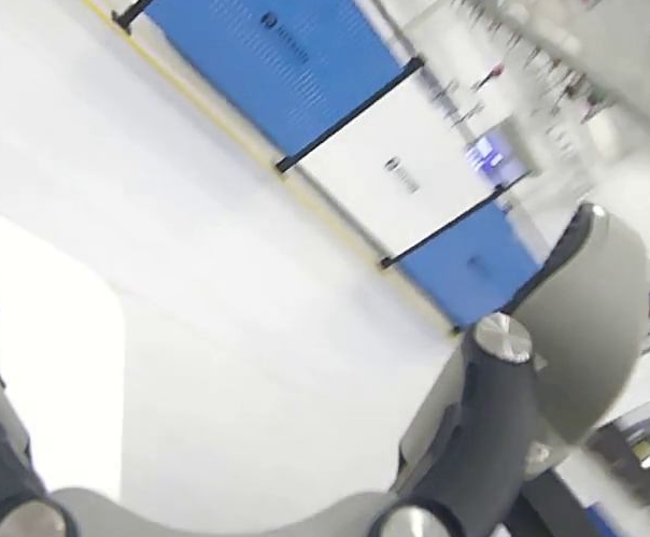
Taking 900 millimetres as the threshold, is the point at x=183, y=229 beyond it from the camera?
yes

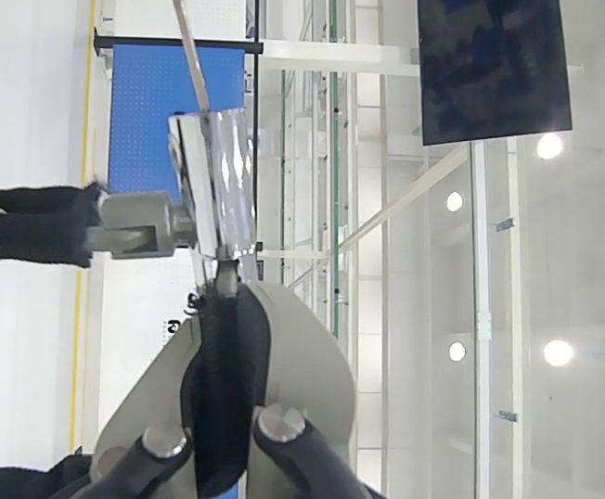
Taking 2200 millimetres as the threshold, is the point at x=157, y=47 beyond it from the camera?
yes

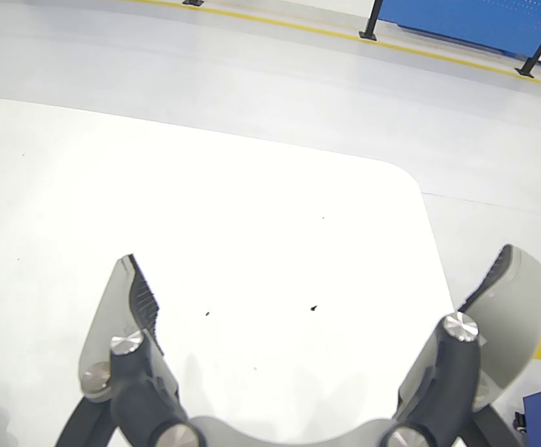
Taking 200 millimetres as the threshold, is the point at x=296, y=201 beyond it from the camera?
yes

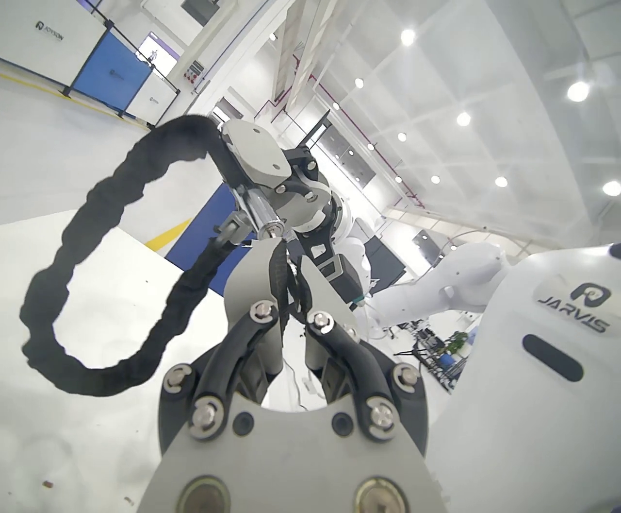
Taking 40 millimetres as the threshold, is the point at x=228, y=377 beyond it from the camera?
yes

